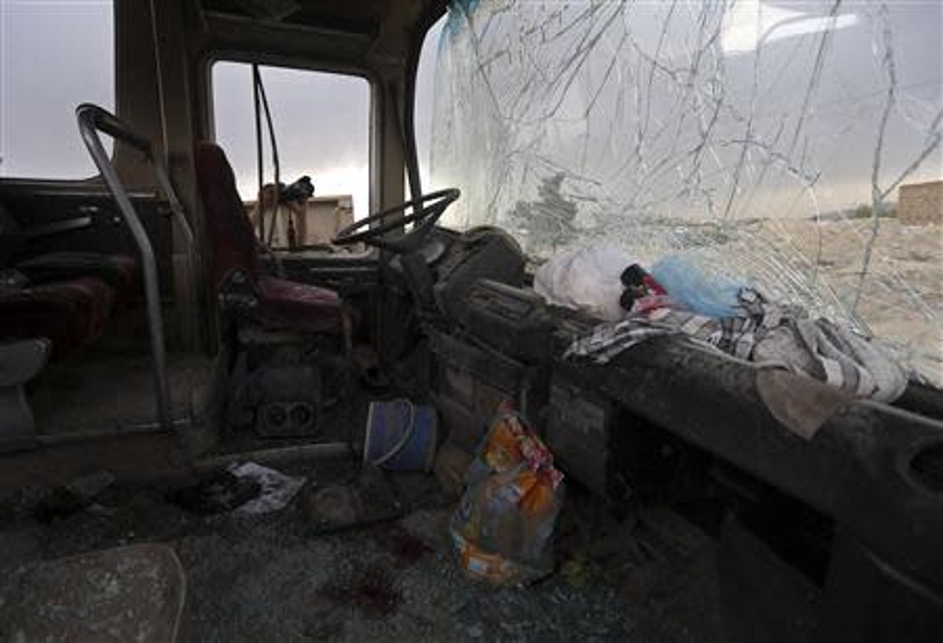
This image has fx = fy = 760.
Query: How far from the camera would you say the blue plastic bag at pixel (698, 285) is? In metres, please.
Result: Approximately 1.772 metres.
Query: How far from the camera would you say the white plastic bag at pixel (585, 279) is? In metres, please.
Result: Approximately 1.911 metres.
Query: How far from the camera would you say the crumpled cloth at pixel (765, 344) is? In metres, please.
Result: Approximately 1.505 metres.
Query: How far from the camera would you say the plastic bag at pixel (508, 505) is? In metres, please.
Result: Approximately 1.880 metres.
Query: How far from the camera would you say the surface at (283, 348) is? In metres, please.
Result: Approximately 2.879 metres.
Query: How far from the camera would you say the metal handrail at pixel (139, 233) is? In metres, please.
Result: Approximately 2.272 metres.
